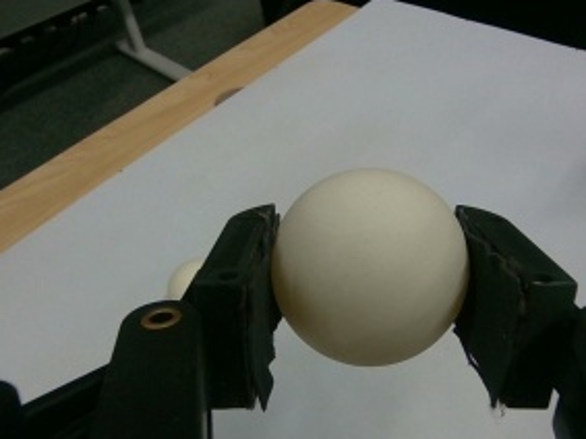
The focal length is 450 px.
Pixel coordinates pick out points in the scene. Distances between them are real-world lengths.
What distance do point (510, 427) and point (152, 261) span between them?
0.248m

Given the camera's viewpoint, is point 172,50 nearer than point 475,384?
No

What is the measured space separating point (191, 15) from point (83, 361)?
6.488 ft

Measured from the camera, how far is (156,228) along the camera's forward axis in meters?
0.344

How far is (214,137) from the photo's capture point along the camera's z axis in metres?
0.411

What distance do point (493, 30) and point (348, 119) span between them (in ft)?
0.758

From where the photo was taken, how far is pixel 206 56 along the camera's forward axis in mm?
1736

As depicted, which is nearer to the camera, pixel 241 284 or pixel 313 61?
pixel 241 284

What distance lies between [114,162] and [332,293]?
1.318ft

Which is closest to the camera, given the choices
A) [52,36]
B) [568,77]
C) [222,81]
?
[568,77]

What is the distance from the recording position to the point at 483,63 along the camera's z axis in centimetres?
45.7

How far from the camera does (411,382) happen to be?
9.79 inches

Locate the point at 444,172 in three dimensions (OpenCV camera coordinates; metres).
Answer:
(0.123, -0.038, 0.357)

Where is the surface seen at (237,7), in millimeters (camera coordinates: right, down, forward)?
(-241, -931, 1995)

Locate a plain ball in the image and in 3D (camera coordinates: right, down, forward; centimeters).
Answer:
[371, 266], at (1.4, 0.8, 7.8)

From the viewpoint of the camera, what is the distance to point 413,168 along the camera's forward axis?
36.4cm

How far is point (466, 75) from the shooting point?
0.445m

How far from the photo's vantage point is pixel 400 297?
7.7cm
